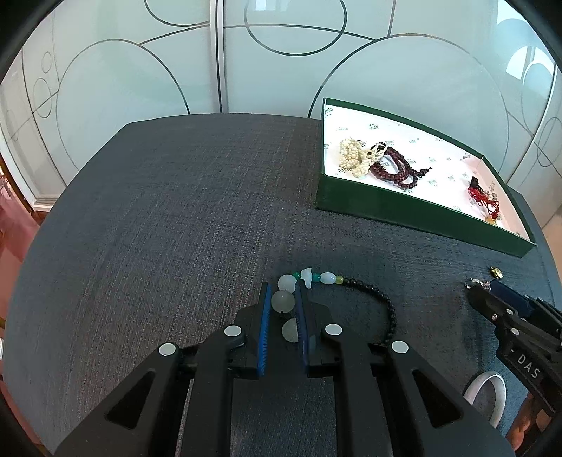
How do pixel <354, 96> and pixel <330, 142> compare, which is closer to the camera?
Pixel <330, 142>.
How much distance separates the camera from pixel <368, 220>?
17.4cm.
How far from the camera would you say pixel <399, 90> is?
26.1cm.
What's the depth of pixel <441, 340> in this frame?
11.1cm.
How far away from the viewer does pixel <197, 338> sit?
11.0cm.
the depth at pixel <355, 168>?
21.0cm.
